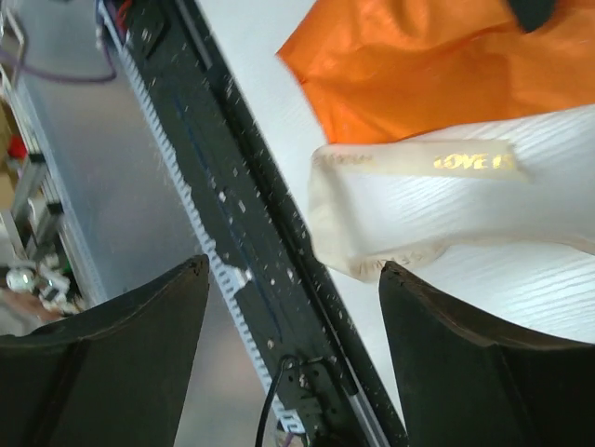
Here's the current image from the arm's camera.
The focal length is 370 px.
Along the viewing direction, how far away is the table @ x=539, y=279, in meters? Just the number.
0.237
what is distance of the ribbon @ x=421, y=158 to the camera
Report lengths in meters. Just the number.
0.270
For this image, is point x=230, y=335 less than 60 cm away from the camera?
yes
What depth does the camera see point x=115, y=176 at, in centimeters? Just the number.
55.8
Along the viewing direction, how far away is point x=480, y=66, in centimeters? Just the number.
22.4
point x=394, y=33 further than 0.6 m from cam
no
